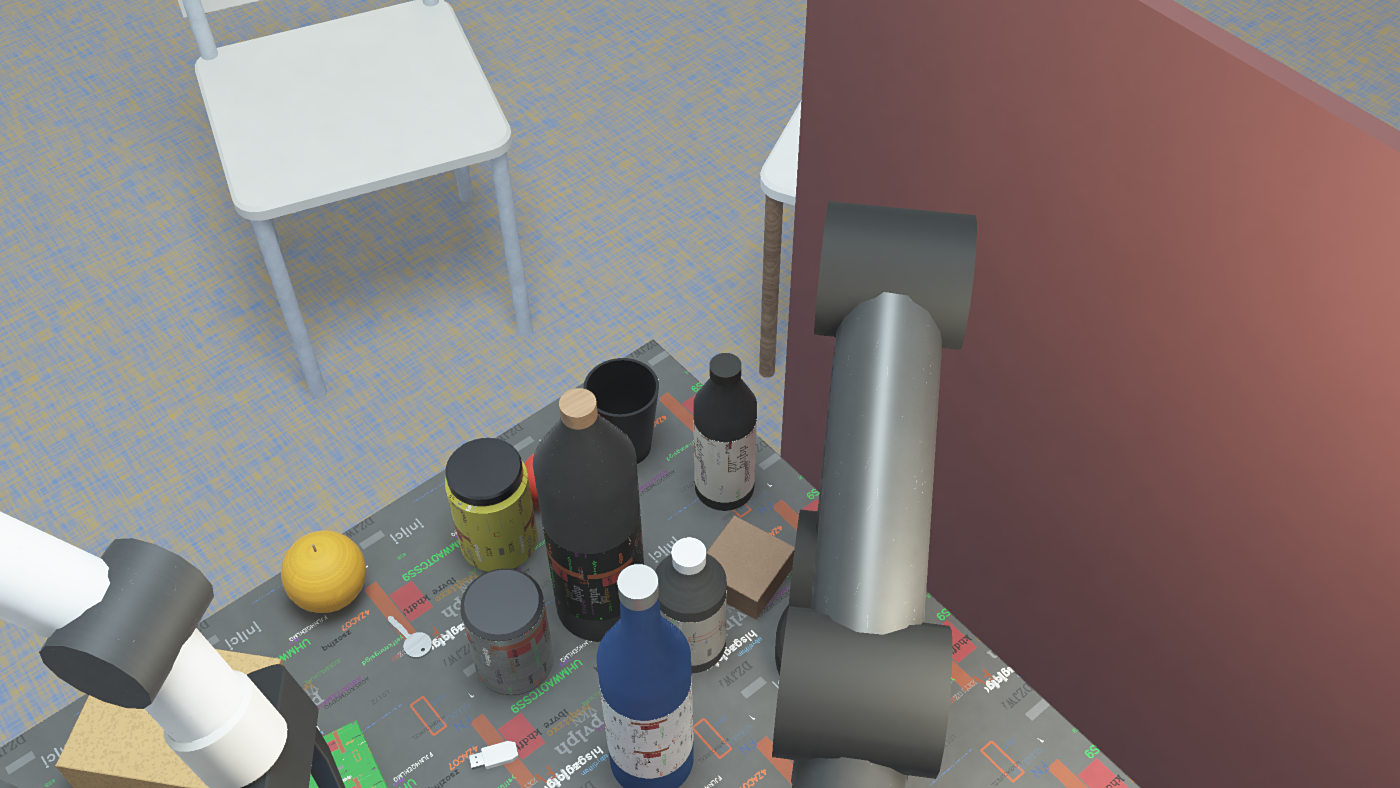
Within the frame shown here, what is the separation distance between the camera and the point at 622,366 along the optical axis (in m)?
1.473

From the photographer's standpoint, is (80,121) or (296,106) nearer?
(296,106)

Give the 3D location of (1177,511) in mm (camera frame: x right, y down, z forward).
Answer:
(463, 114, 1399)

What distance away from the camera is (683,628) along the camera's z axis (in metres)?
1.289

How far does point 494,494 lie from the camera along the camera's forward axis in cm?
132.8

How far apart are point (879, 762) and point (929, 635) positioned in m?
0.087

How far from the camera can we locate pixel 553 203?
9.294 ft

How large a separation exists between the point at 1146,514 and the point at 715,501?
16.96 inches

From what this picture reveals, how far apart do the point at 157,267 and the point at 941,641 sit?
2.190 metres

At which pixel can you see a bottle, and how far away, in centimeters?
[695,600], 126.5 centimeters

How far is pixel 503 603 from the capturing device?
1276 mm

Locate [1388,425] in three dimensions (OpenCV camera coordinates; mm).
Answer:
(542, 25, 1135)

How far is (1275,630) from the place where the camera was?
137.5 cm

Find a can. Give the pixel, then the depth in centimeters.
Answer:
(507,631), 125.9 centimeters

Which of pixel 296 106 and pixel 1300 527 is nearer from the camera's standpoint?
pixel 1300 527

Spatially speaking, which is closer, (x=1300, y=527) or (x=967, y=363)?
(x=1300, y=527)

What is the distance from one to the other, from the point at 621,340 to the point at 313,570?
4.283 ft

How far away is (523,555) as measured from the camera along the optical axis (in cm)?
141.7

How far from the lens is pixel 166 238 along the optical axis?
2781mm
